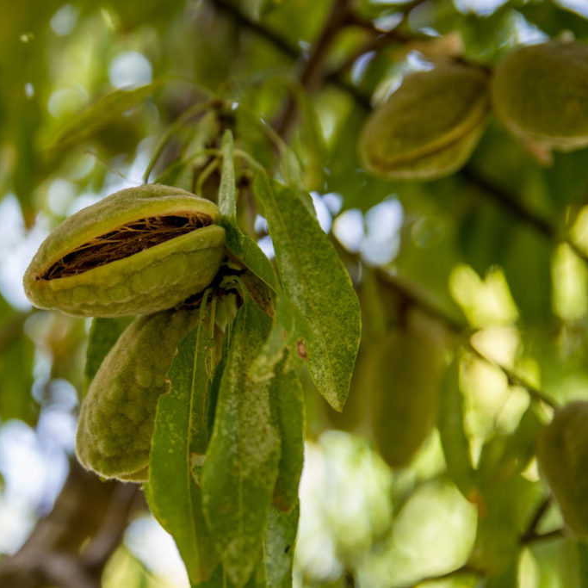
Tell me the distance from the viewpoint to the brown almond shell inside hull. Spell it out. Twenty-one centimetres
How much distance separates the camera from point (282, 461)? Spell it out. Twenty centimetres
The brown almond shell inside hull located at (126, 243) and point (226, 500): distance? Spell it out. Five centimetres
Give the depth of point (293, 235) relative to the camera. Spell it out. Twenty-one centimetres
